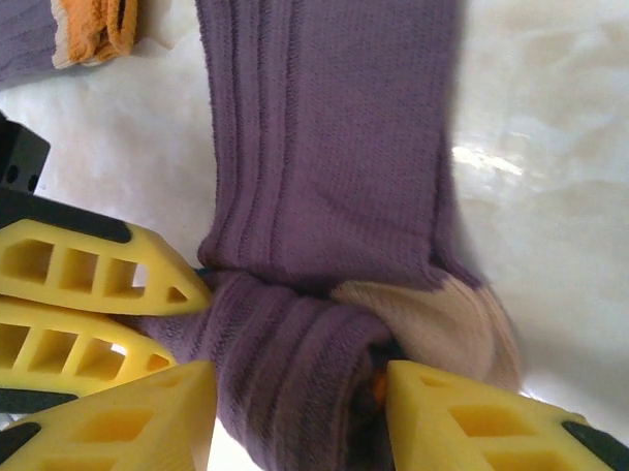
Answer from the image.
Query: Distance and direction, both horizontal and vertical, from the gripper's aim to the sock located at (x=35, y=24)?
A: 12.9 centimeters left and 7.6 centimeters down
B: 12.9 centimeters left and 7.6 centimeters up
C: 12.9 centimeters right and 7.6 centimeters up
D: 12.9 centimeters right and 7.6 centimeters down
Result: B
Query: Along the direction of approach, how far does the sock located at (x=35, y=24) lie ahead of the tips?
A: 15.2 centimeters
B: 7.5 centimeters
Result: A
